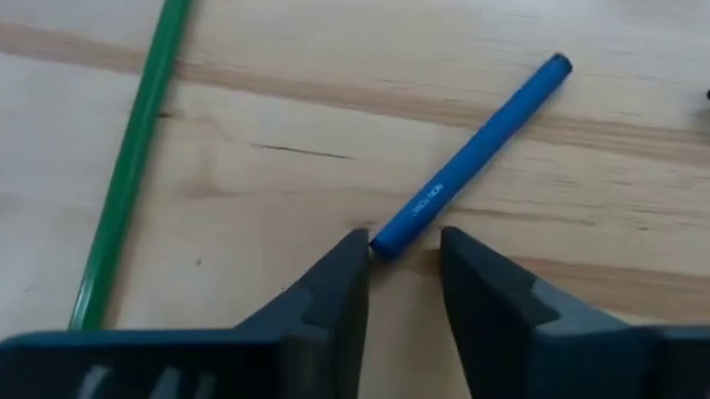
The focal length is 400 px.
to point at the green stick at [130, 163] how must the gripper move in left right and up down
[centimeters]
Left by 7.7 cm, then up by 2.0 cm.

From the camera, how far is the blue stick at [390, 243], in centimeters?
10.1 cm.

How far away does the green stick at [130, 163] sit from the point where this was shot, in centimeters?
11.0 cm.

